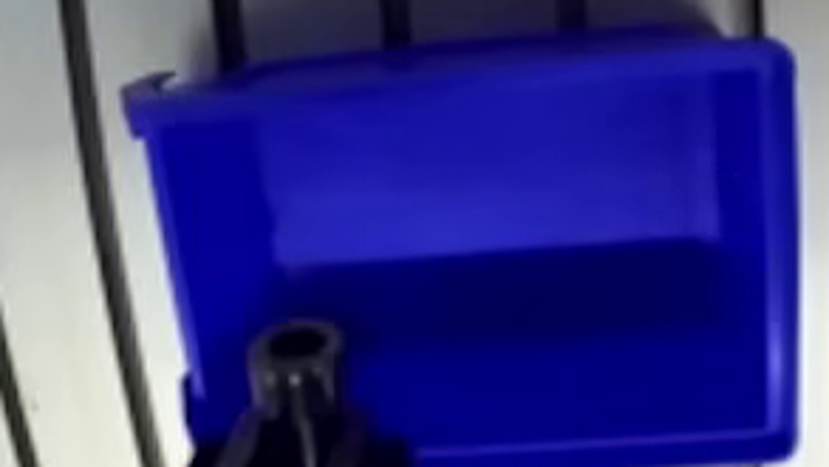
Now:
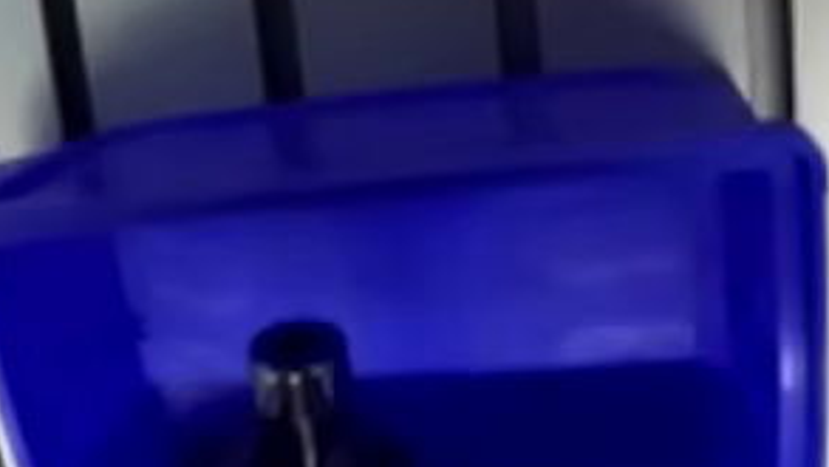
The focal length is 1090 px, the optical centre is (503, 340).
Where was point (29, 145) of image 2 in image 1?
[191, 74]
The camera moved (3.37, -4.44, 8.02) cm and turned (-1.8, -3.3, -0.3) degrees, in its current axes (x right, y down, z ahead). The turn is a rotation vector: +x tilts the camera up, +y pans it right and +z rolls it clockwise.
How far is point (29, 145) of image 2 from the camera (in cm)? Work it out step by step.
Same point in image 1: (191, 74)
Lens distortion: too large to triangulate
Depth ≈ 22.9 cm
